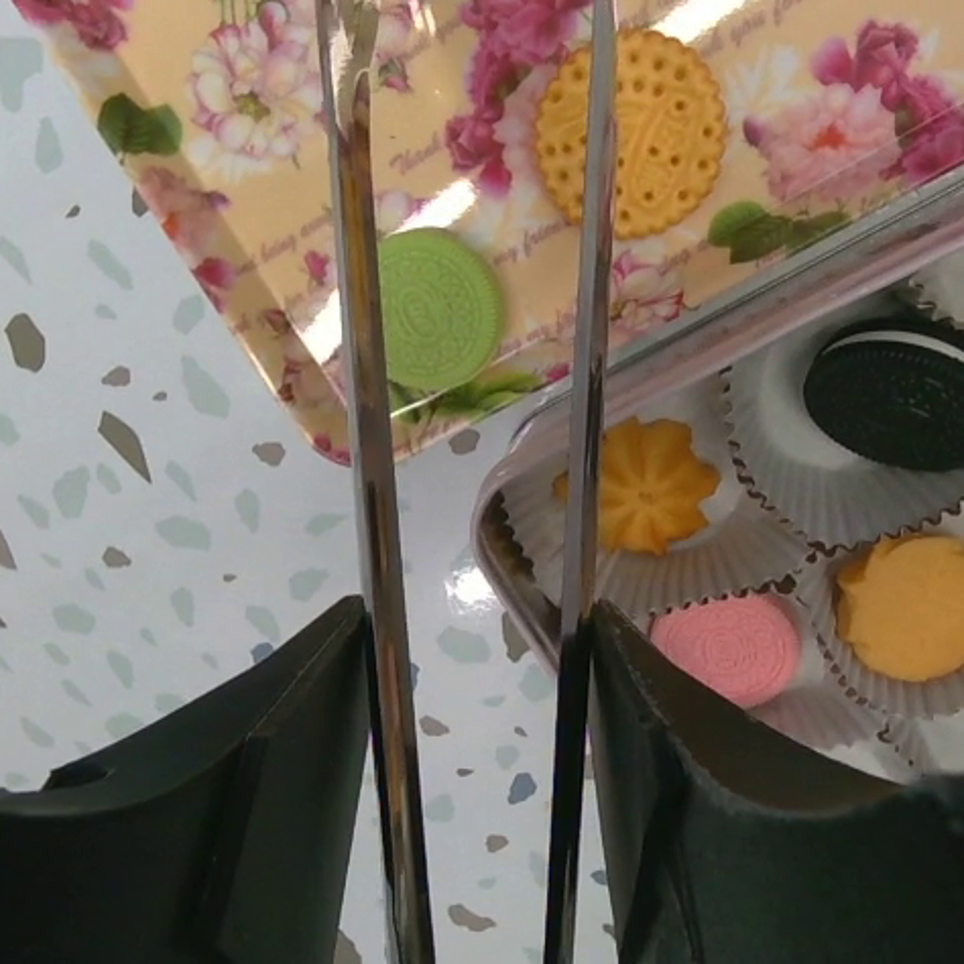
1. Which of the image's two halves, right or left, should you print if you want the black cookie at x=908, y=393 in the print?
right
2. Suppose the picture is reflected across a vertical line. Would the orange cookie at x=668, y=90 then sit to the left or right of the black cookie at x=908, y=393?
right
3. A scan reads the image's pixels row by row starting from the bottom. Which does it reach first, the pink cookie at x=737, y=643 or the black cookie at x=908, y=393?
the pink cookie
